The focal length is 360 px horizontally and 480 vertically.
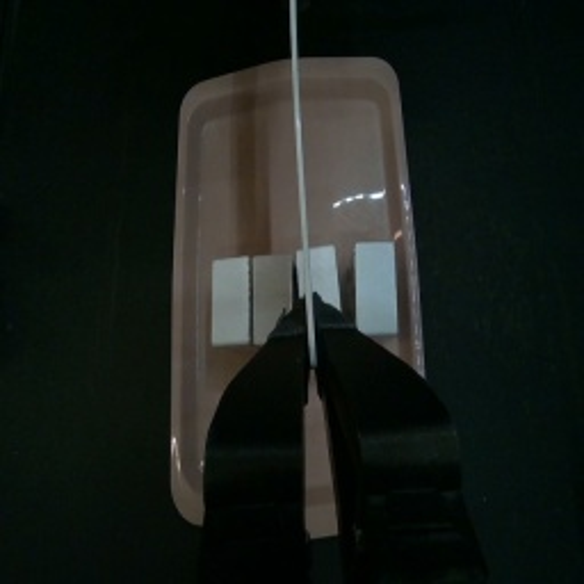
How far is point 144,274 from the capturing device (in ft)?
0.852

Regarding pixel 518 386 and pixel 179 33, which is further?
pixel 179 33

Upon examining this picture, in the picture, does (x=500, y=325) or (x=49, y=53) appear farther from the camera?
(x=49, y=53)

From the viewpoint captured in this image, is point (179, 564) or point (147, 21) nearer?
point (179, 564)

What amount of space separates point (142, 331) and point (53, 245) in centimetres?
9.4

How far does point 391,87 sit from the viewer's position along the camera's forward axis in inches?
9.90

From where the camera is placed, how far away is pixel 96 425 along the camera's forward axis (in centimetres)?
24.2

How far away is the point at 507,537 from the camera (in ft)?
0.673

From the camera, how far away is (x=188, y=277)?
0.812 ft

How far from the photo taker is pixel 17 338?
0.855 feet

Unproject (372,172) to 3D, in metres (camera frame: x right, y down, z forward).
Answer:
(0.057, -0.063, 0.250)

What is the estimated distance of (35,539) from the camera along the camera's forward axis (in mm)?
232

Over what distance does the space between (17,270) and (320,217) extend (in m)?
0.233

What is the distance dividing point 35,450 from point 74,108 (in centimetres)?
20.3

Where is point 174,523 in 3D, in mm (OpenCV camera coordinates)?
(-74, 110, 225)

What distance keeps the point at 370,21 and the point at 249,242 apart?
0.160m

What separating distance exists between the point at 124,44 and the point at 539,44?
1.060 feet

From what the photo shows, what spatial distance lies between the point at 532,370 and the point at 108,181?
31.5 centimetres

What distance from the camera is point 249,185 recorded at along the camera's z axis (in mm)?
258

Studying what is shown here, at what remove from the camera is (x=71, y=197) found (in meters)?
0.279

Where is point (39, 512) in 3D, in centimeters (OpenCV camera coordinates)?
(-16.7, 10.9, 23.5)
